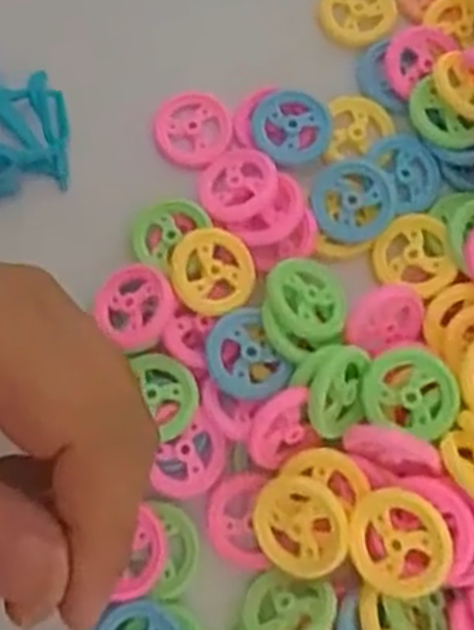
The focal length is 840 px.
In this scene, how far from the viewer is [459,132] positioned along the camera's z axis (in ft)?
1.004

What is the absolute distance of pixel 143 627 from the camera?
28.5 centimetres

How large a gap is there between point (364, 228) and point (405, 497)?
0.296 feet

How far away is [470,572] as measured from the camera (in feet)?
0.908

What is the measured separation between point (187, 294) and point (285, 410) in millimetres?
50

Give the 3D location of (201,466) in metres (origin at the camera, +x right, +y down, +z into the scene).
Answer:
(-0.013, 0.048, 0.293)

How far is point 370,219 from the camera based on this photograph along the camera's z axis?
30.5cm

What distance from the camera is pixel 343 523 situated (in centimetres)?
27.7

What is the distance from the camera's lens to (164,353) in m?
0.294

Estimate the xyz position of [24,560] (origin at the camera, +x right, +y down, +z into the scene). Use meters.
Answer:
(-0.045, 0.050, 0.188)

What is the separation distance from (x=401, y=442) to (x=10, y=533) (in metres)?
0.134

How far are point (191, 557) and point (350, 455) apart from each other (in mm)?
61

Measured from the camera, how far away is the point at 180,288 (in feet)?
0.956

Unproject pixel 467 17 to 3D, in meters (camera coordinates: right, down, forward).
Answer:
(0.089, -0.115, 0.320)

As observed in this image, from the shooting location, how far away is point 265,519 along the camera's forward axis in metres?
0.285

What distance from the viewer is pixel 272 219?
302mm
